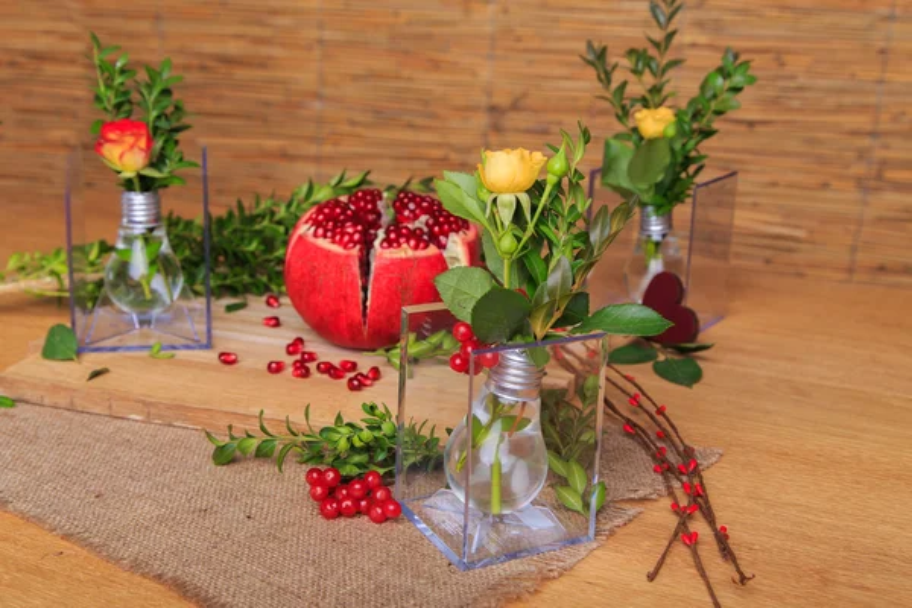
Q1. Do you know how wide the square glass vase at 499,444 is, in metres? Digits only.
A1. 0.09

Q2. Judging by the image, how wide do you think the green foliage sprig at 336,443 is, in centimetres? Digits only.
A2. 3

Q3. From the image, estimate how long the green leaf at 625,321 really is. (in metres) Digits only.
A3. 0.04

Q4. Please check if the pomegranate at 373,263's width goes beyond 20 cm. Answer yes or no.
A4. No

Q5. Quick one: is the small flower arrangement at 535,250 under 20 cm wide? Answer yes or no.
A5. Yes

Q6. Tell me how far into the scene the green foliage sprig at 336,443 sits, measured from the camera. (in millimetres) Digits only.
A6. 807

